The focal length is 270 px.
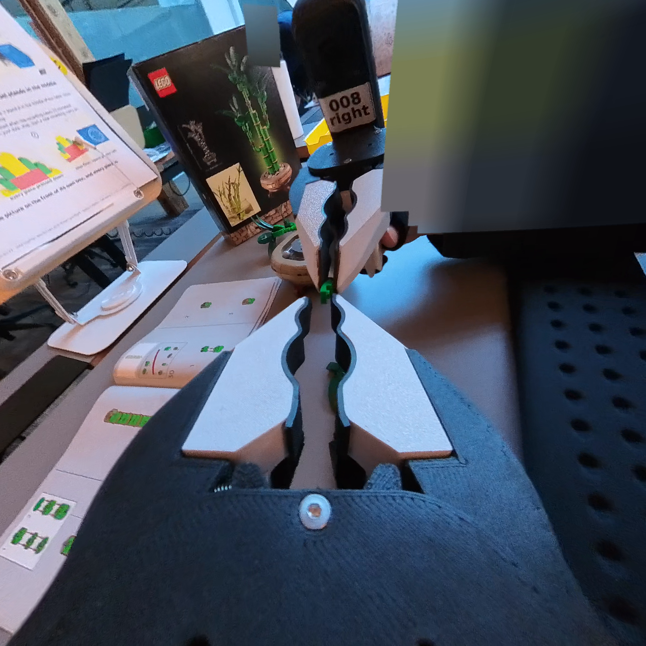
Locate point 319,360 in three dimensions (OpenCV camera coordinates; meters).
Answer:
(-0.004, 0.039, 0.287)

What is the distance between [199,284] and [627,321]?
1.694 ft

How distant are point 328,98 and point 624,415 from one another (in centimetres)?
29.4

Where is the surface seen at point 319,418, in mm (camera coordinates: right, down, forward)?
(-3, 85, 243)

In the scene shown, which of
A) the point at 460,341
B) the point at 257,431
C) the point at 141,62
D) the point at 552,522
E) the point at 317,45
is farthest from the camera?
the point at 141,62

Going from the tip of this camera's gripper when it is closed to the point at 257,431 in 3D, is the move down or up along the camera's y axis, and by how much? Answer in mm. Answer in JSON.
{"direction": "down", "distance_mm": 42}

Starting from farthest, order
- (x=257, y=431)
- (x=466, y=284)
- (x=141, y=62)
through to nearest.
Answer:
(x=141, y=62) > (x=466, y=284) > (x=257, y=431)

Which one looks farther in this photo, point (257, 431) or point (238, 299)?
point (238, 299)

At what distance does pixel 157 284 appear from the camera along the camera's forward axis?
0.49 metres

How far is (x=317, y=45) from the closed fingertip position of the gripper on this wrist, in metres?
0.16

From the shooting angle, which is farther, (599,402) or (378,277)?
(378,277)

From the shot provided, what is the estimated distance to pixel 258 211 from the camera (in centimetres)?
51.2

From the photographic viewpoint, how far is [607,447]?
16.1 centimetres

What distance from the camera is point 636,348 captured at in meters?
0.19

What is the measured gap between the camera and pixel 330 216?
19.5cm

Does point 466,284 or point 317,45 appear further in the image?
point 466,284

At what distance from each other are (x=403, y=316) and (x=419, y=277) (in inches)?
2.63

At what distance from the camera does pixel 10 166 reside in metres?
0.32

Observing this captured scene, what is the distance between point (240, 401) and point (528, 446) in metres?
0.20

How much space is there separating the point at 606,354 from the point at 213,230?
646 mm

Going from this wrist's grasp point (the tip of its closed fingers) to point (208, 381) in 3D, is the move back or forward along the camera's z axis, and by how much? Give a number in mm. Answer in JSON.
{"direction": "back", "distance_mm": 69}

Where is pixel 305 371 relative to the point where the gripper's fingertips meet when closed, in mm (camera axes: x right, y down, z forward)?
(-18, 65, 129)

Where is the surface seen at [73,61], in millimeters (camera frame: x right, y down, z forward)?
(-1921, -2017, 2090)

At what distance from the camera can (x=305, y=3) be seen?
15.9cm

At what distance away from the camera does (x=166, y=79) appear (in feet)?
1.18

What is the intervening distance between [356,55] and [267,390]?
22.1cm

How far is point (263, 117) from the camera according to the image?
449mm
